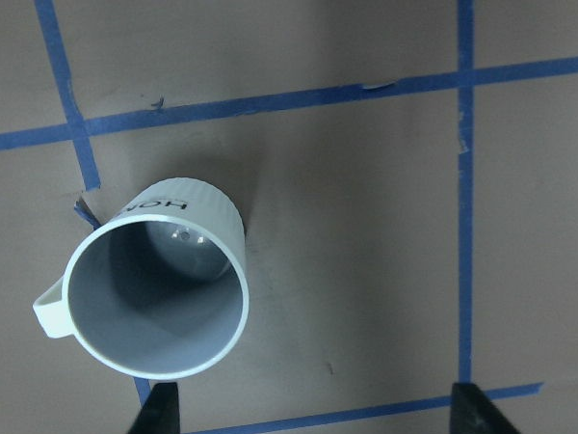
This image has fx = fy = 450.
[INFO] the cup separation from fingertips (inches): 6
